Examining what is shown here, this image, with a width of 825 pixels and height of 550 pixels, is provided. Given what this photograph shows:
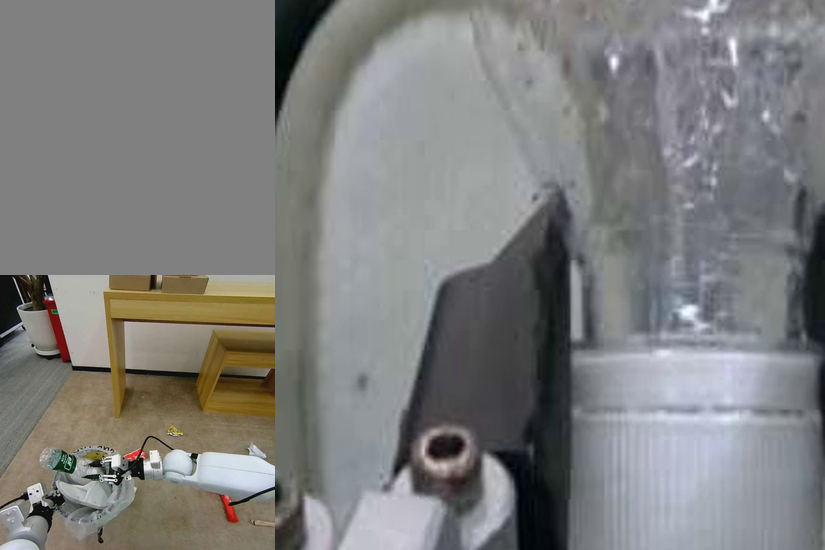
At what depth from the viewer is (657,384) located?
0.113 m

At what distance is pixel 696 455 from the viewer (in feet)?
0.366

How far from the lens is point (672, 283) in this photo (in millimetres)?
117

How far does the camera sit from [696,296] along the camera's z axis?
117 millimetres
